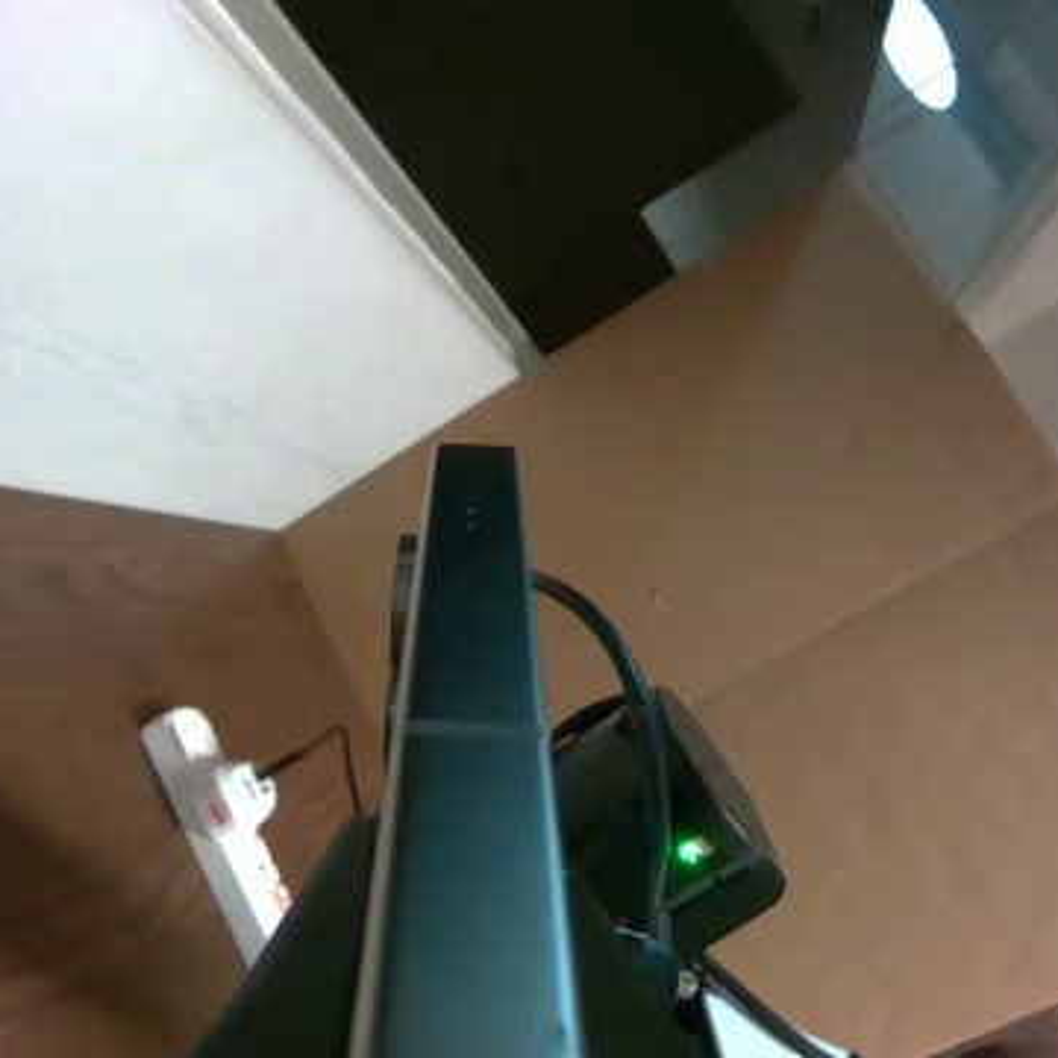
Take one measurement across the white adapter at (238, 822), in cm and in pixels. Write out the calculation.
Real size ~ 6.3 cm
Endpoints: (193, 844), (272, 807)
Size in the image = sqrt((272 - 193)**2 + (844 - 807)**2) = 87 px
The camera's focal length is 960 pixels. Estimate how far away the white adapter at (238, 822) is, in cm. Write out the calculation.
Depth = focal length * real size / size in the image = 960 * 6.3 / 87 = 69.5 cm
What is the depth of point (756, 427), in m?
0.984
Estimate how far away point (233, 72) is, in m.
0.465
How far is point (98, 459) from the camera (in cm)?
77.6
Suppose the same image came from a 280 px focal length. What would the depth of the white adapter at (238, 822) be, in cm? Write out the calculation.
Depth = focal length * real size / size in the image = 280 * 6.3 / 87 = 20.3 cm
